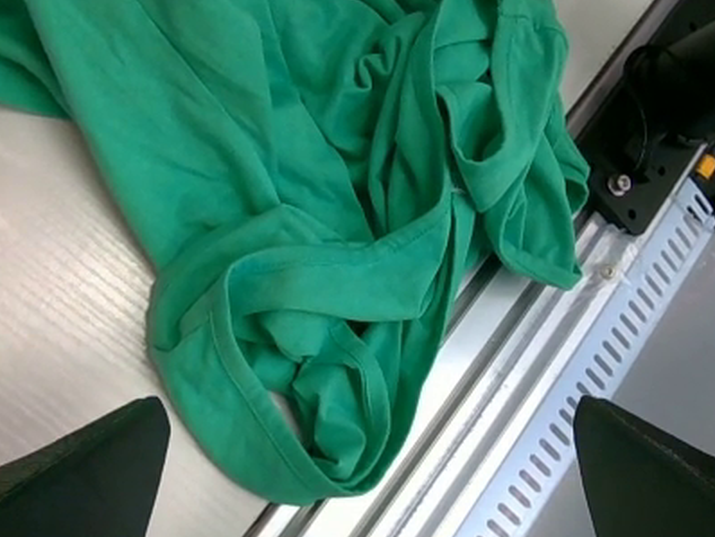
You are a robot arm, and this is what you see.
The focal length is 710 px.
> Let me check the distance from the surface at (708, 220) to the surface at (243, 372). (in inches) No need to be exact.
approx 13 inches
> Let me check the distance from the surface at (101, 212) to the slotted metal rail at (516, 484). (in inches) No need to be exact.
approx 10 inches
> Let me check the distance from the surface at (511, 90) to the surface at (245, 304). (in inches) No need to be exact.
approx 6 inches
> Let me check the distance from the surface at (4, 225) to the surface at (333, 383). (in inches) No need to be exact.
approx 6 inches
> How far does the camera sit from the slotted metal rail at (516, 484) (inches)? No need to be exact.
Roughly 15 inches.
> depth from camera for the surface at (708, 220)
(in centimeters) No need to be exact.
47 centimeters, roughly.
